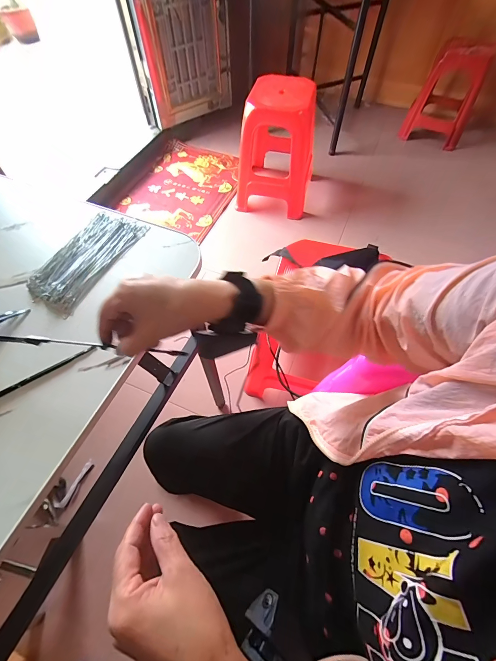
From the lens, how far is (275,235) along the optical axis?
1.65 m

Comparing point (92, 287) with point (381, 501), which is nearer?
point (381, 501)

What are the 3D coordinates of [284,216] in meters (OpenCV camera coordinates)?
(0.192, -0.596, 1.596)

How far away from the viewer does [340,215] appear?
1.64 m

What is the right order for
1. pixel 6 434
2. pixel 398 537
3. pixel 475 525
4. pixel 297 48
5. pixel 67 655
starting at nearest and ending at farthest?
1. pixel 475 525
2. pixel 398 537
3. pixel 6 434
4. pixel 67 655
5. pixel 297 48

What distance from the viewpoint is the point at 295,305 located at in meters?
0.33

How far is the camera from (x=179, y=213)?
1.60m

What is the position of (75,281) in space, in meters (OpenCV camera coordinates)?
(-0.239, -0.068, 0.422)

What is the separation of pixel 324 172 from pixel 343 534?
1.86m

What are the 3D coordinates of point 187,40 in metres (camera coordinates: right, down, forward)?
(-0.316, -1.519, 1.595)

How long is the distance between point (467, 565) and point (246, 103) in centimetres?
153.3

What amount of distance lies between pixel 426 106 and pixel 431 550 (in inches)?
106.95

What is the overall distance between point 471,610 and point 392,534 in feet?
0.23

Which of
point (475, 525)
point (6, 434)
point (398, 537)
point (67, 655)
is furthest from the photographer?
point (67, 655)

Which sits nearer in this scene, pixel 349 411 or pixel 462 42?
pixel 349 411

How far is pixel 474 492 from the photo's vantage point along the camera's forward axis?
0.19 meters

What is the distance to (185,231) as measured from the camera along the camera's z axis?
1.53 metres

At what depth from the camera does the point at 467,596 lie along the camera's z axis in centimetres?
17.2

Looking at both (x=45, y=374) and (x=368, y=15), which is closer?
(x=45, y=374)

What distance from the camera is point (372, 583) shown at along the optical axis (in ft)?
0.80

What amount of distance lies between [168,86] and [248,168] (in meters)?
0.84

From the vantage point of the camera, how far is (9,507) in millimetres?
294

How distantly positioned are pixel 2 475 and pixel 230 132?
7.892 feet
